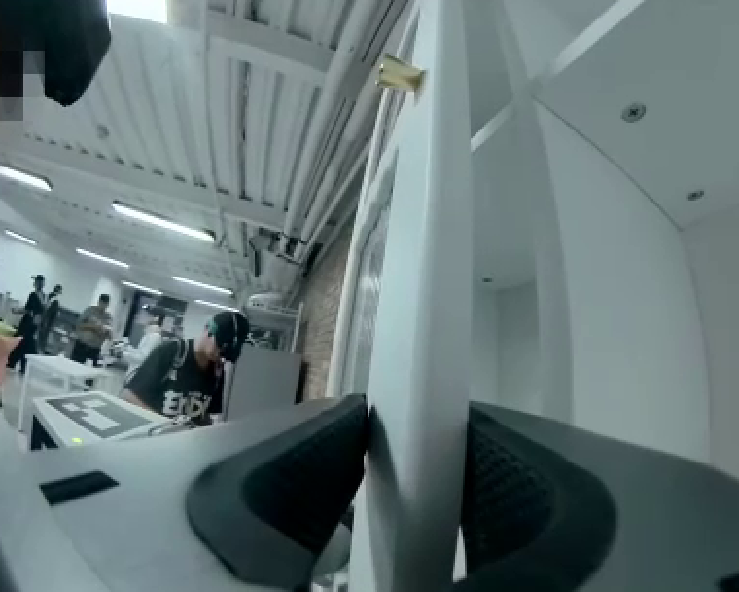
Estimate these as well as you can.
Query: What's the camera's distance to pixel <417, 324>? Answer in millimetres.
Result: Estimated at 93 millimetres.
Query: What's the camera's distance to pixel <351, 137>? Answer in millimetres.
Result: Estimated at 1325 millimetres.
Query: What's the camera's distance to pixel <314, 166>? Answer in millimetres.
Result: Estimated at 1627 millimetres.
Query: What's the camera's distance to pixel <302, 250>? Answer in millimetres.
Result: Estimated at 2794 millimetres.
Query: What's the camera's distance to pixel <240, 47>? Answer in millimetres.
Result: Estimated at 1071 millimetres.
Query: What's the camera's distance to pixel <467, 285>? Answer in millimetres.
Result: Estimated at 95 millimetres.
